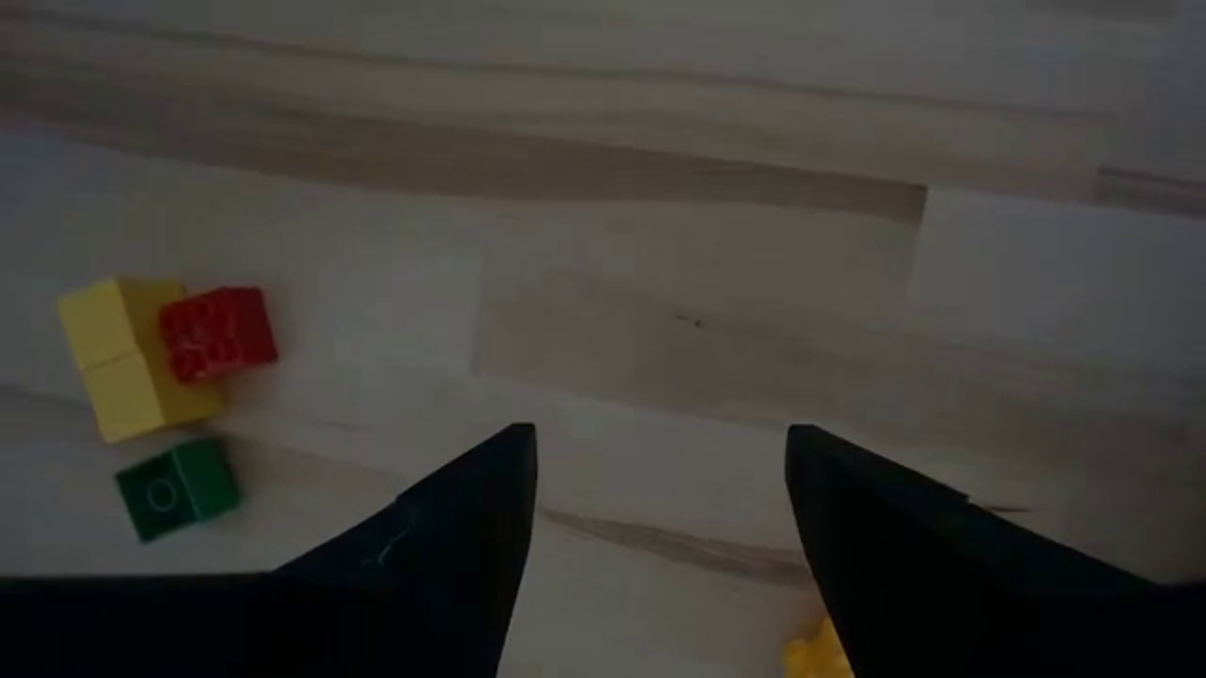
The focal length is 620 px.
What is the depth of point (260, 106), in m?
0.248
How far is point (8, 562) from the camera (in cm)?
28.9
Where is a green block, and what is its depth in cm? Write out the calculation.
Position in the image: (178, 488)
Edges: (165, 452), (191, 523)
Size in pixels = √((191 - 165)² + (523 - 452)²) = 76 px
Physical size ≈ 3.0 cm
Distance = focal length · physical size / size in pixels = 620 · 3.0 / 76 = 24.5 cm
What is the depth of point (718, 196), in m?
0.217
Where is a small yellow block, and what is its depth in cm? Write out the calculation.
Position in the image: (144, 403)
Edges: (144, 354), (163, 427)
Size in pixels = √((163 - 144)² + (427 - 354)²) = 75 px
Physical size ≈ 2.9 cm
Distance = focal length · physical size / size in pixels = 620 · 2.9 / 75 = 24.0 cm
